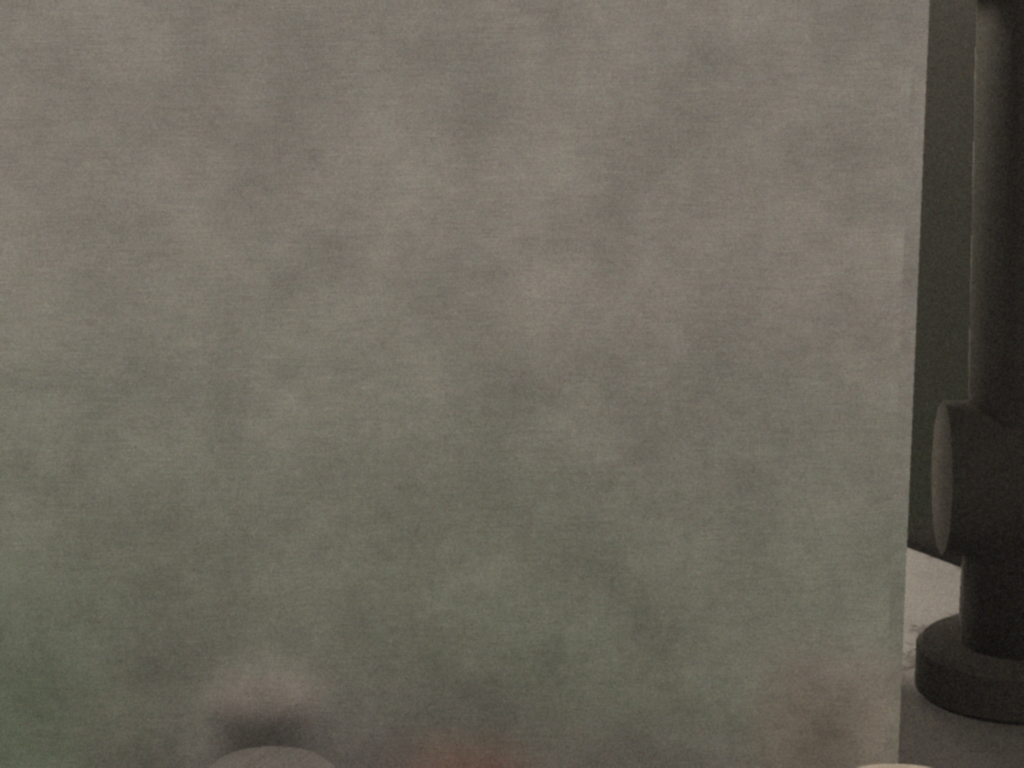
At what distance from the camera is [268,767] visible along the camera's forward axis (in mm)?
1421

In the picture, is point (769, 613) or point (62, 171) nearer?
point (62, 171)

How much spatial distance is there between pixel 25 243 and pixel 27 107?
0.217 ft

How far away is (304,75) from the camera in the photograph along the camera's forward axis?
1.390 metres

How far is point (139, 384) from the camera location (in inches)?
55.81

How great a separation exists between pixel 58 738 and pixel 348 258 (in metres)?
0.286

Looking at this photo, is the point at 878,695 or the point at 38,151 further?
the point at 878,695

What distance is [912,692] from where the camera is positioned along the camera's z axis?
73.92 inches

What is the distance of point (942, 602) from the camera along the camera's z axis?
80.92 inches

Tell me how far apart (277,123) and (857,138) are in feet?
0.940

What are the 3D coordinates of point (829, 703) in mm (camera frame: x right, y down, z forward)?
(165, 166, 1503)

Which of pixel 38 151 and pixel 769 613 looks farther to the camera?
pixel 769 613

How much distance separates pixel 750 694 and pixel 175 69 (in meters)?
0.437

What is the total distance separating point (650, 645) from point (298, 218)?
288mm

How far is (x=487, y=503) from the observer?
57.25 inches

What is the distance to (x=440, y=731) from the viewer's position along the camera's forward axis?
1.481 m

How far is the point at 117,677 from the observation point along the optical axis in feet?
4.768

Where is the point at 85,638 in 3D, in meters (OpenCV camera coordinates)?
(-0.213, 0.127, 1.446)

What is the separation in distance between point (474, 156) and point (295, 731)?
30.9 centimetres

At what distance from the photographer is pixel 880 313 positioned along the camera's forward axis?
145.4cm

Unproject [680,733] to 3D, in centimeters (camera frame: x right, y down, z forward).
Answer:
(8.7, 18.1, 149.7)
